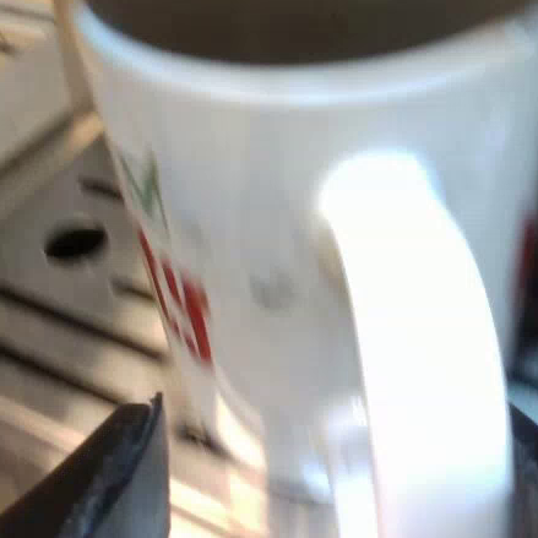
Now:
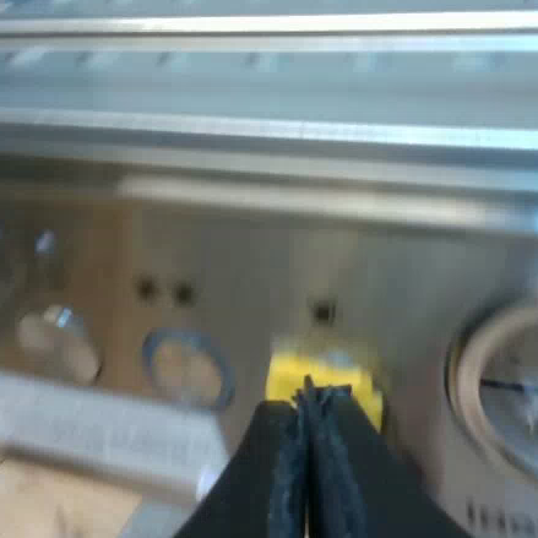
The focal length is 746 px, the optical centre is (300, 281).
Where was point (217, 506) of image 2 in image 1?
on the gripper
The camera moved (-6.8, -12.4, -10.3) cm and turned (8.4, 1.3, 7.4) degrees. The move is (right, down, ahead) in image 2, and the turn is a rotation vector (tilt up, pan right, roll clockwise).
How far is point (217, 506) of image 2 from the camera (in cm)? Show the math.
In image 1: it moves with the camera, so can't triangulate
Depth by eye ≈ 9.3 cm
